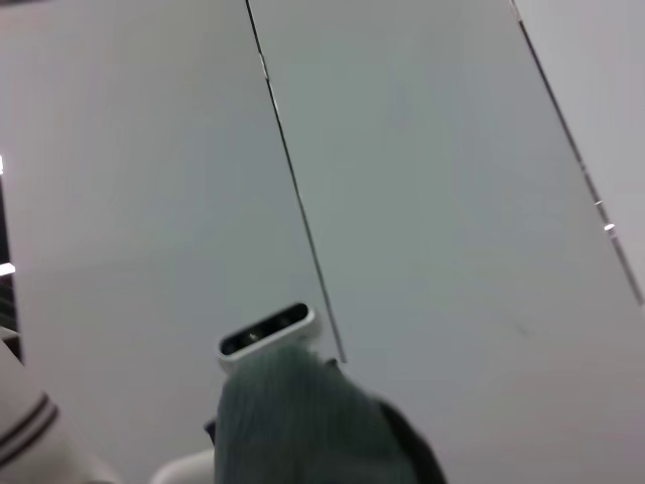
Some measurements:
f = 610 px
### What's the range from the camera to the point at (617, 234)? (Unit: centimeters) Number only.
84.1

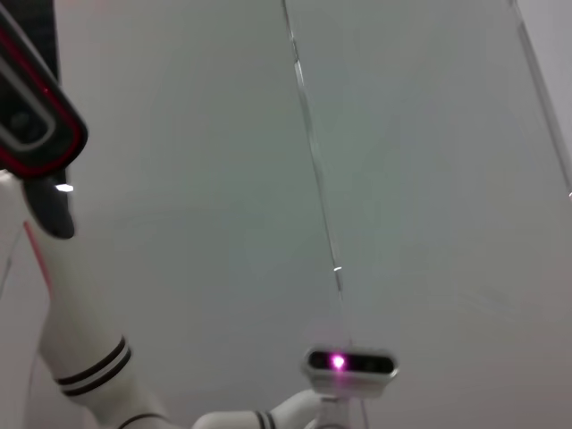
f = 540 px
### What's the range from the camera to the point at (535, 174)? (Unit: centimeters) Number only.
90.5

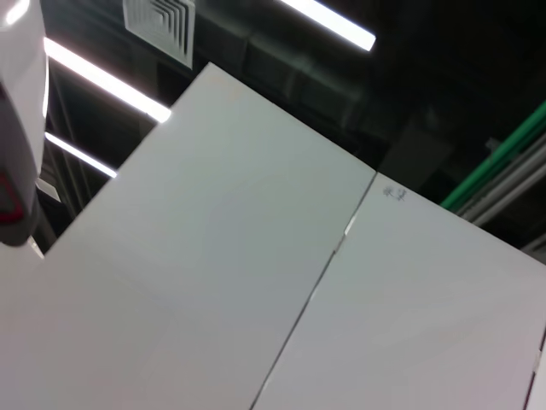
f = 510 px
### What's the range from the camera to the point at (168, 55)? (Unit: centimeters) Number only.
371.1

